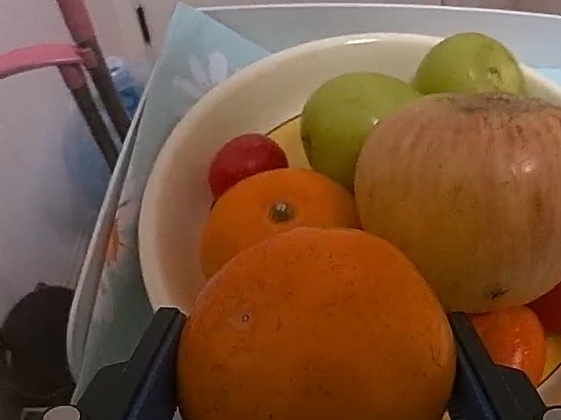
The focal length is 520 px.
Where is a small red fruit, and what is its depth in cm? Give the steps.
Location: (250, 154)
Opposite edges: (207, 176), (278, 144)
Size in the image = sqrt((278 - 207)^2 + (176 - 144)^2) = 78 px
Physical size ≈ 3.0 cm
Distance = focal length * physical size / size in the image = 520 * 3.0 / 78 = 20.0 cm
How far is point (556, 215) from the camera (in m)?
0.113
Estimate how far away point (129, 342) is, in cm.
16.1
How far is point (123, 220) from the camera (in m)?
0.173
